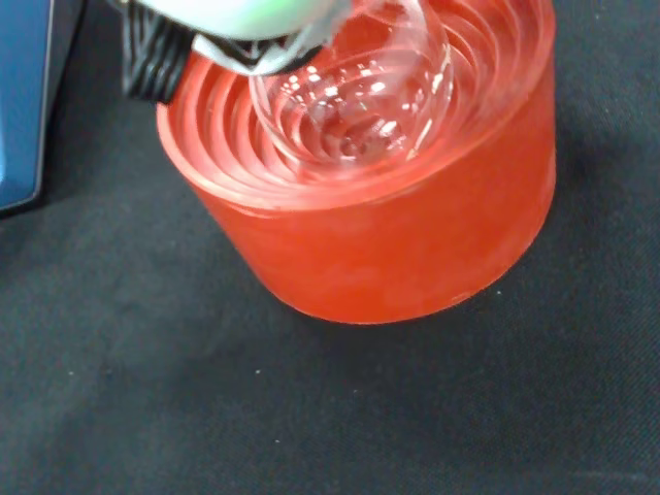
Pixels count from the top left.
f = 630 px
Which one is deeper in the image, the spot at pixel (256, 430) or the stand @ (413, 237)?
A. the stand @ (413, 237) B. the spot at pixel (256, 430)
B.
